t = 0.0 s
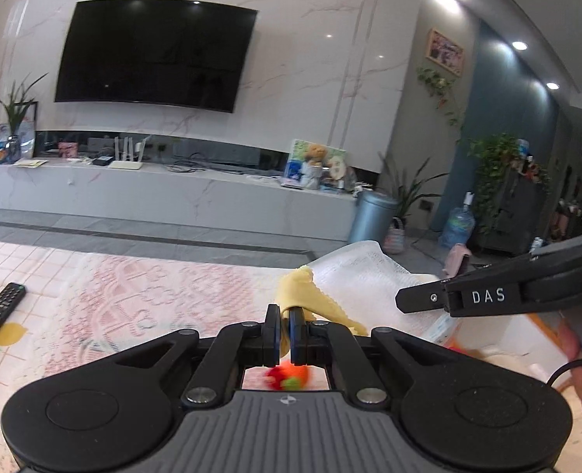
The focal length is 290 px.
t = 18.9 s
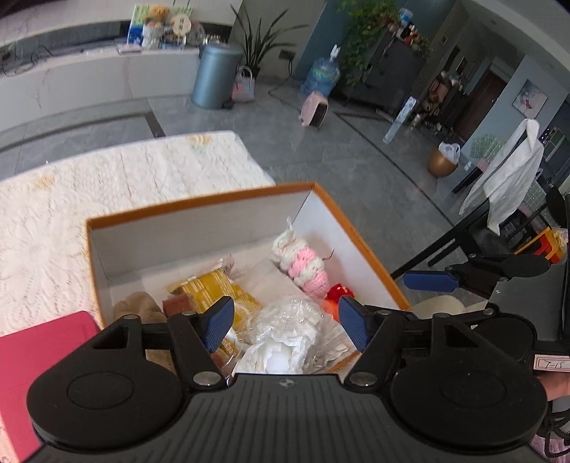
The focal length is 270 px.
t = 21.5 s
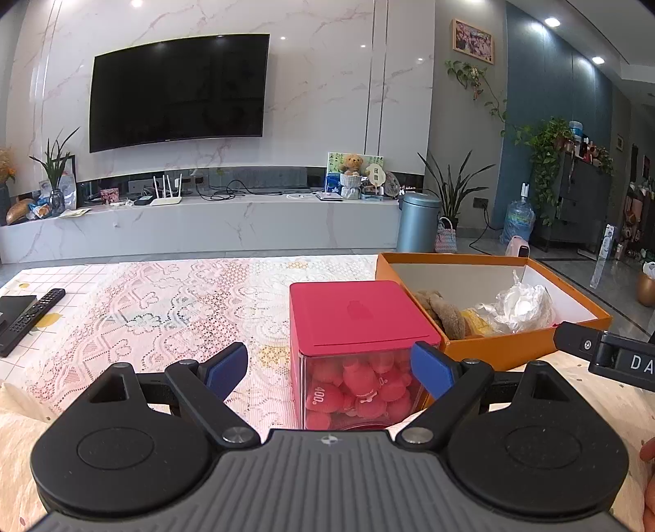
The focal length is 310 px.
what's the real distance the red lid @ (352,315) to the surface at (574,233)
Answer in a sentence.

The vector from the red lid @ (352,315) to the surface at (574,233) has a length of 9.8 ft.

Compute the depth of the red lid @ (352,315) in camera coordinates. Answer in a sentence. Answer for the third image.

Measured from the camera, the red lid @ (352,315) is 0.8 ft away.

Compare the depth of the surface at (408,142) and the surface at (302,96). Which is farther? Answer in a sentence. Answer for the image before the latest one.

Of the surface at (408,142) and the surface at (302,96), the one farther from the camera is the surface at (408,142).

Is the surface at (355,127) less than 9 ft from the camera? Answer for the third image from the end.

yes

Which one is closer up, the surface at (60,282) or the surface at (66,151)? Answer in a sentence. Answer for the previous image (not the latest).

Out of the surface at (60,282) and the surface at (66,151), closest to the camera is the surface at (60,282).

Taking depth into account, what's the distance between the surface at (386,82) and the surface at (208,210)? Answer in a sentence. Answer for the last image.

The actual distance between the surface at (386,82) and the surface at (208,210) is close to 4.5 ft.

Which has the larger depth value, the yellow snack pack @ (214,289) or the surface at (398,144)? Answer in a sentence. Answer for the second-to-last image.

Comparing the yellow snack pack @ (214,289) with the surface at (398,144), the object at greater depth is the surface at (398,144).

